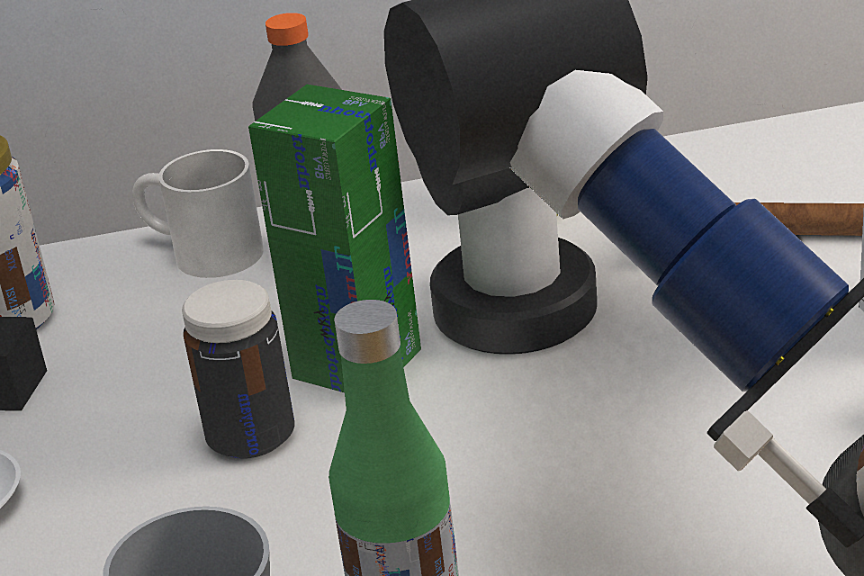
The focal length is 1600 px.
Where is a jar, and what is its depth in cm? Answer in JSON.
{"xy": [238, 368], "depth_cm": 101.7}
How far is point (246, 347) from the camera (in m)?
1.012
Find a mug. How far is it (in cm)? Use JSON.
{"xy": [208, 216], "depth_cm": 123.9}
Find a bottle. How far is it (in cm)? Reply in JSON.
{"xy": [386, 459], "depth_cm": 78.2}
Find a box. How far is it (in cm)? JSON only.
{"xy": [333, 220], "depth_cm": 103.5}
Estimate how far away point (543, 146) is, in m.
0.756
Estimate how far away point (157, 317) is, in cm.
122.6
